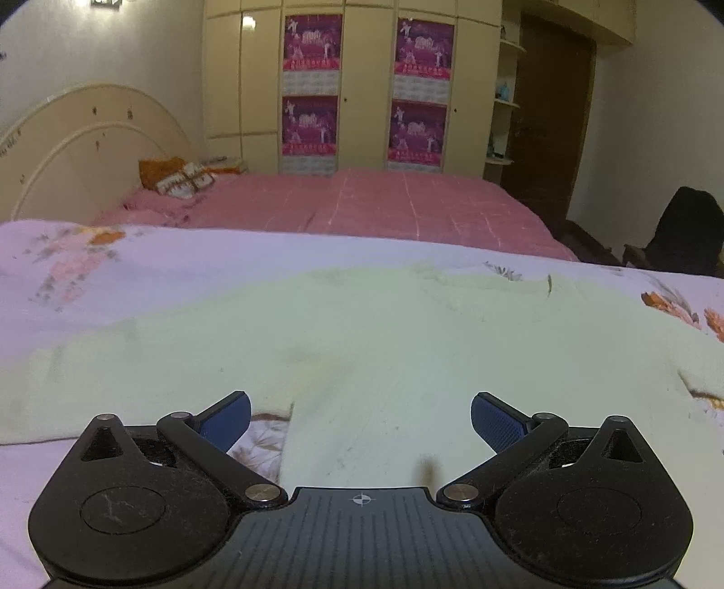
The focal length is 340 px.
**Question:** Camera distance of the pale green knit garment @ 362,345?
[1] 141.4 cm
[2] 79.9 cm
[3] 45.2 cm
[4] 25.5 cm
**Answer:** [4] 25.5 cm

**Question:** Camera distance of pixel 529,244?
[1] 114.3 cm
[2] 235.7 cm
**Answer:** [1] 114.3 cm

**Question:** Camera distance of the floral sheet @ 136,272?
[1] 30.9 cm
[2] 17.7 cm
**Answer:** [1] 30.9 cm

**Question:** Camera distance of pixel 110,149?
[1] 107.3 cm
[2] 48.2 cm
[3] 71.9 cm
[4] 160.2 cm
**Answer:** [1] 107.3 cm

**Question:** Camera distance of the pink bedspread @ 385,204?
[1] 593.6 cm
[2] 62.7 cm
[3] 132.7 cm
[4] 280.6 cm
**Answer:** [3] 132.7 cm

